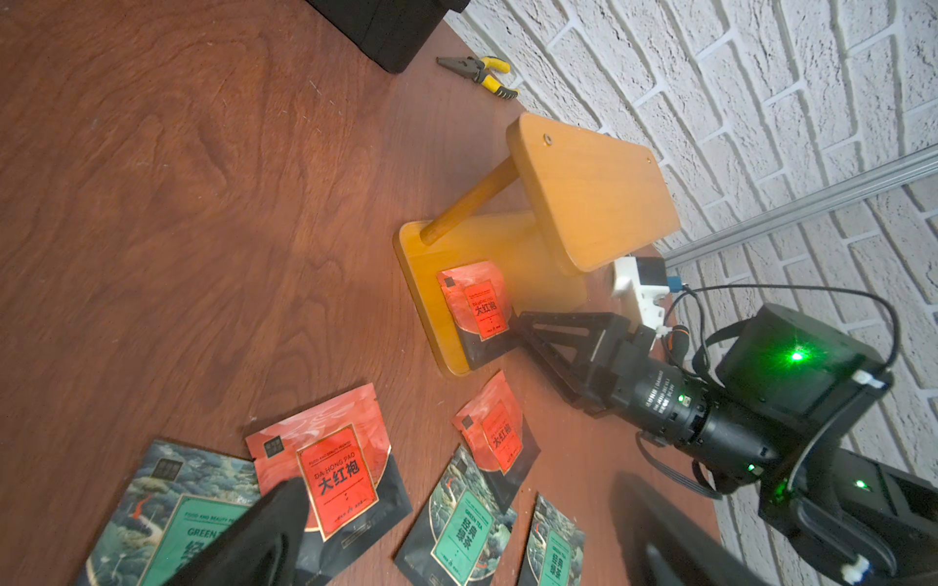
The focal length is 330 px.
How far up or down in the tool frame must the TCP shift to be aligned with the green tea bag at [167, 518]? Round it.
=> Down by 7 centimeters.
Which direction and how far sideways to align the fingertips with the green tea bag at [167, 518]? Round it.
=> Left by 14 centimeters.
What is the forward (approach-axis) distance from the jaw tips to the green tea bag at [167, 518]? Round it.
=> About 3 centimeters.
